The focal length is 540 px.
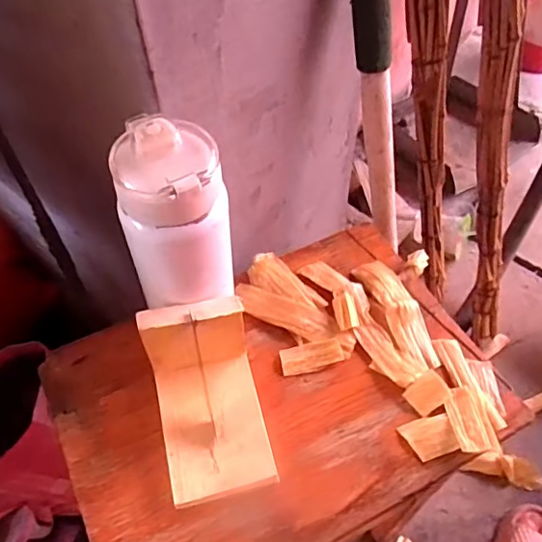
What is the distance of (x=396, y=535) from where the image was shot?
75.0 centimetres

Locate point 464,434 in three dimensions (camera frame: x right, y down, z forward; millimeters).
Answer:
(146, 124, 407)

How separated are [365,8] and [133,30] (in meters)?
0.204

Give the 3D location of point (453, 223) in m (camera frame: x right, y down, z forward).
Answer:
(0.341, -0.089, 1.005)

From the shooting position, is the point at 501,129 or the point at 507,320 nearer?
the point at 501,129

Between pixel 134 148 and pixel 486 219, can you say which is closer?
pixel 134 148

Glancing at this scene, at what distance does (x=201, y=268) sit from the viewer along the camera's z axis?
376 mm

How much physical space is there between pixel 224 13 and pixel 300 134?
0.594 ft

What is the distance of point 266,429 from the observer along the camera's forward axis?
0.420 m

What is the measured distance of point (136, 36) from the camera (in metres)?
0.312

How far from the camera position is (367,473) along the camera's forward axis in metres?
0.399

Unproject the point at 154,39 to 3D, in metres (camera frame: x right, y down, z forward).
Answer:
(-0.068, -0.135, 0.313)

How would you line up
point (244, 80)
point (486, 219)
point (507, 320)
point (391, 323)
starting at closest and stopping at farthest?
point (244, 80), point (391, 323), point (486, 219), point (507, 320)

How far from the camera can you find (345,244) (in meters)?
0.533

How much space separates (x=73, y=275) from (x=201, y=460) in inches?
17.20

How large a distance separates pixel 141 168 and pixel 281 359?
0.679 feet

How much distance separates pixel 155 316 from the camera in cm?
39.1

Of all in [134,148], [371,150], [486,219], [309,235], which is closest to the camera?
[134,148]

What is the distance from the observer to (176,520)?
38.5 centimetres

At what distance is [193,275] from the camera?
37.6 cm

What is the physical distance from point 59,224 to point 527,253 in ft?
2.731

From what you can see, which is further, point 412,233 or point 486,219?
point 412,233

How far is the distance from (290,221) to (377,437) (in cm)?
26.0
